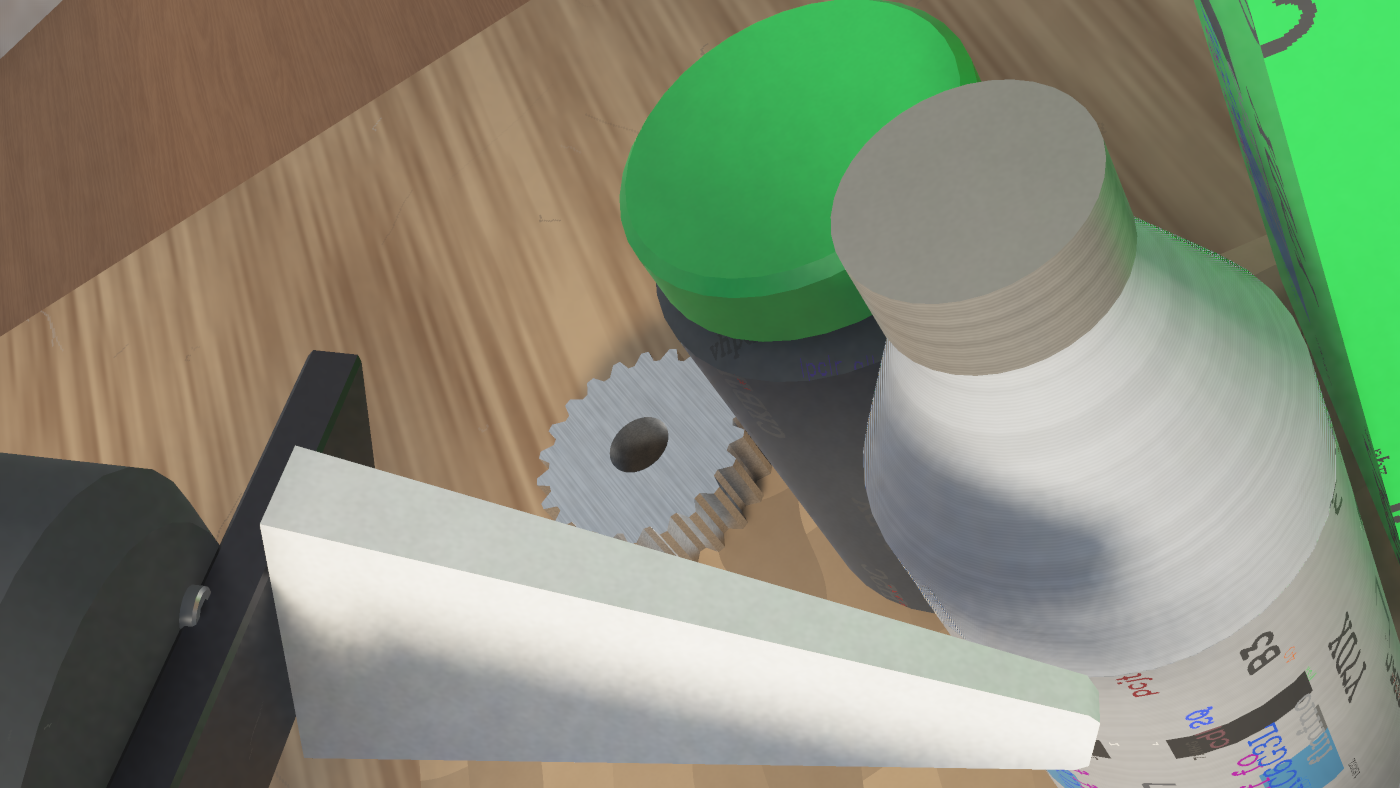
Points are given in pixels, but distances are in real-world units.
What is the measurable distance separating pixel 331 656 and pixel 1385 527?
19.4 cm

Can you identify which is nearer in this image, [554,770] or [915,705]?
[915,705]

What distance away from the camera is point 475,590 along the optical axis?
0.557 feet

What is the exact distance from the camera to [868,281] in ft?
0.616

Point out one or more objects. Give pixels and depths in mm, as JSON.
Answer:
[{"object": "bottle", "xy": [1112, 454], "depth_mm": 196}]

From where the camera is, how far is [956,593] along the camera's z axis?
21.3cm

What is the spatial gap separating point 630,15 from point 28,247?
1.897 meters

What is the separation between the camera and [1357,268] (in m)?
0.226

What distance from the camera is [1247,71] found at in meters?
0.229

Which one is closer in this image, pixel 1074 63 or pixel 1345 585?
pixel 1345 585

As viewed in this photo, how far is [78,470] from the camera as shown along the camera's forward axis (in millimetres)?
158

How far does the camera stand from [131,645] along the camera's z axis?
0.156 m

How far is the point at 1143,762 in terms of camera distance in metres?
0.236

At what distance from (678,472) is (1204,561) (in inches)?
6.73

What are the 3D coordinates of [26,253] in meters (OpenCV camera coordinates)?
(-0.817, -0.170, 2.191)

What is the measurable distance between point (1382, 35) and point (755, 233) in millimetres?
95

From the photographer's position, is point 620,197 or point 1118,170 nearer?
point 620,197

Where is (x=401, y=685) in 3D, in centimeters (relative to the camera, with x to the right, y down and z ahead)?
(-3.0, 2.9, 18.1)
